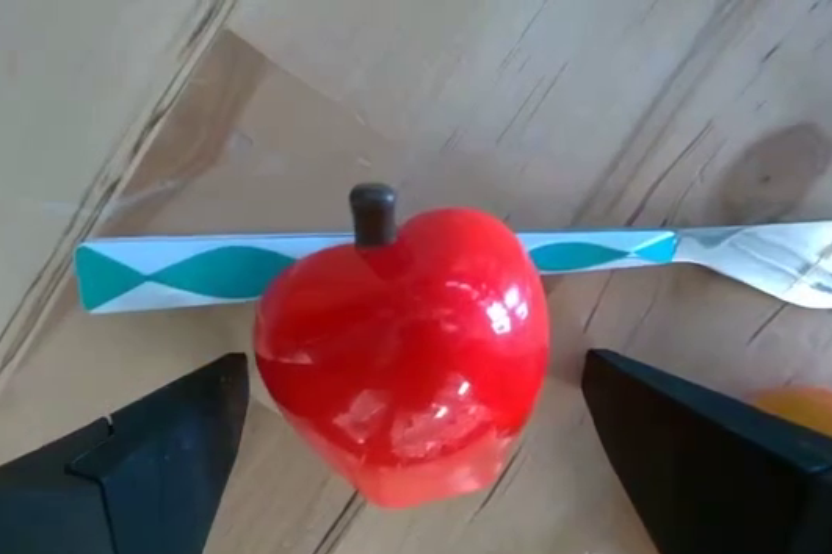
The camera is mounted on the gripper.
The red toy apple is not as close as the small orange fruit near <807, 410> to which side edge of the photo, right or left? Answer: Right
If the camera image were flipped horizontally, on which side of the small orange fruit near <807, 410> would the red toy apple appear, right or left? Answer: Right
